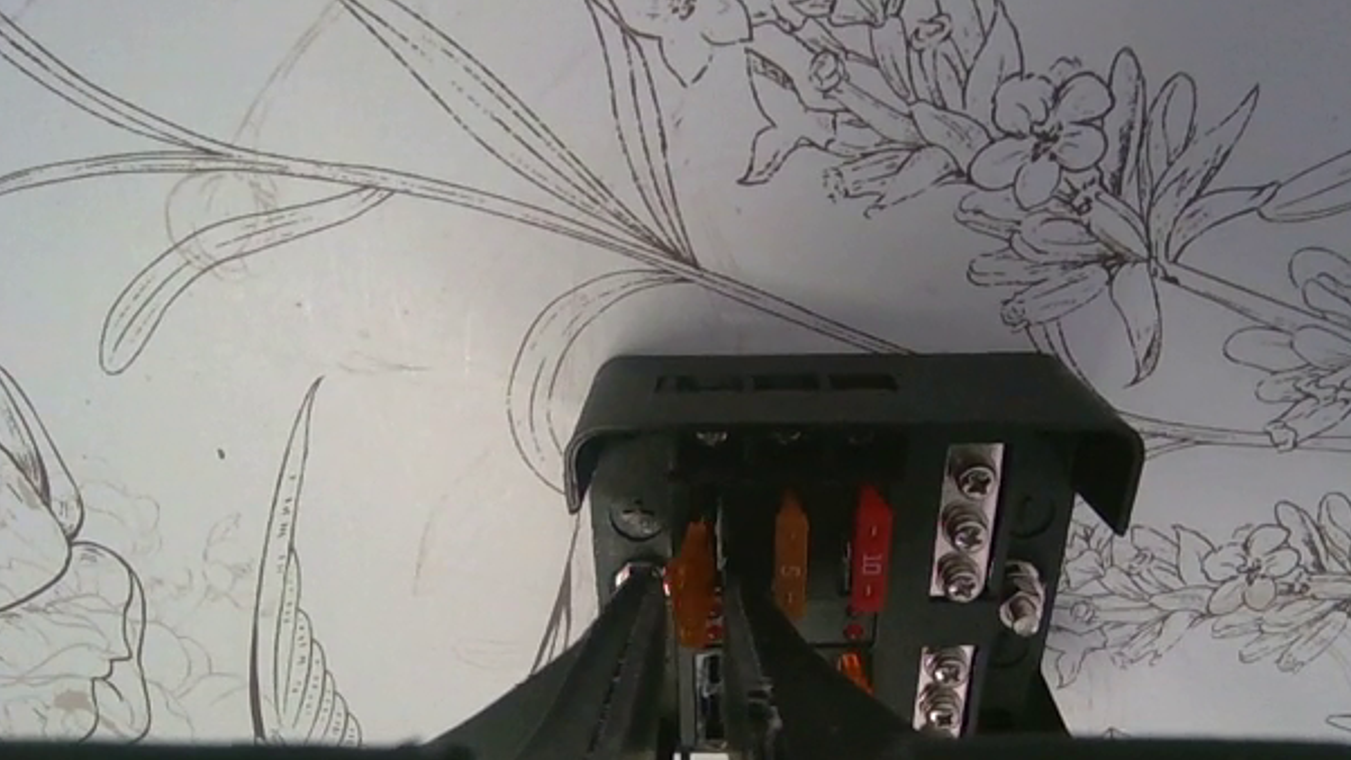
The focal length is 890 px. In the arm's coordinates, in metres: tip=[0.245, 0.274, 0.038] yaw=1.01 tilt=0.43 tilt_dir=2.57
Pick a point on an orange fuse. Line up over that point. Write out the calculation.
Orange fuse: at (792, 529)
Spot straight below the gripper: (672, 597)
Offset right in the image ≈ 0.019 m
Offset up in the image ≈ 0.015 m
Image right, in the arm's axes = (cos(yaw), sin(yaw)) = (cos(1.01), sin(1.01)) = (0.532, 0.847)
Image up, in the arm's axes = (-sin(yaw), cos(yaw)) = (-0.847, 0.532)
Move = offset right * image right + offset up * image up = 0.019 * (0.532, 0.847) + 0.015 * (-0.847, 0.532) = (-0.003, 0.024) m
Goal = tip + move = (0.245, 0.274) + (-0.003, 0.024) = (0.242, 0.298) m
Length of the move = sqrt((-0.003)^2 + 0.024^2) = 0.024 m
Lined up already (within 0.02 m)? 0.024 >= 0.02, so no
